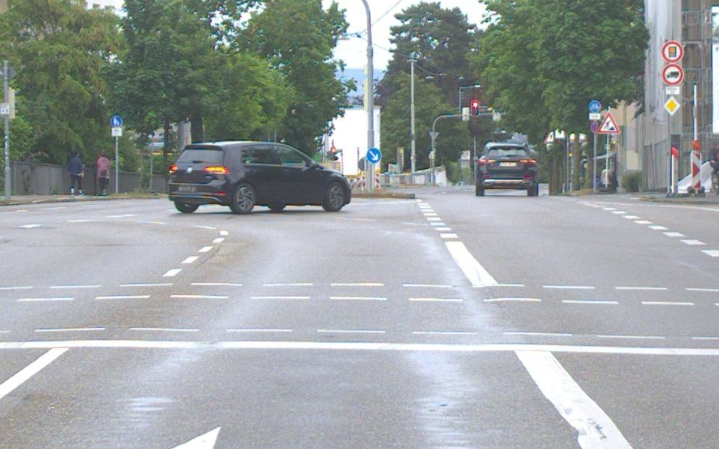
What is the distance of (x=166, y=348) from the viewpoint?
58.9 ft

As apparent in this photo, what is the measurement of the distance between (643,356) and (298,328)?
2958 millimetres

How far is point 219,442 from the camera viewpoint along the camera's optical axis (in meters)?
12.6

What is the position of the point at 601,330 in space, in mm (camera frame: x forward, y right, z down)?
(19928, 1864, 809)

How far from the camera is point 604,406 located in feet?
47.0

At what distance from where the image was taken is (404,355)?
57.5 feet

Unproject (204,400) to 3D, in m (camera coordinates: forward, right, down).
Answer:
(14.60, -0.88, 0.99)

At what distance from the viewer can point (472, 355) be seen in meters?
17.6

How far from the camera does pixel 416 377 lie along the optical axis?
53.0 feet

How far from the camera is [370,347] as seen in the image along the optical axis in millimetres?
18143

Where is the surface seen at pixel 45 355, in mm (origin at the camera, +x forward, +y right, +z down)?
(17309, -2105, 878)

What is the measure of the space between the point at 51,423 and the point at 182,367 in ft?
12.4

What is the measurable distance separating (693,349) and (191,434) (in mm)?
6400

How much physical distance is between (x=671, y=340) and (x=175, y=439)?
7379 mm

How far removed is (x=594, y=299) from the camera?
941 inches

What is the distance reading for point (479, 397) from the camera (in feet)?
49.4
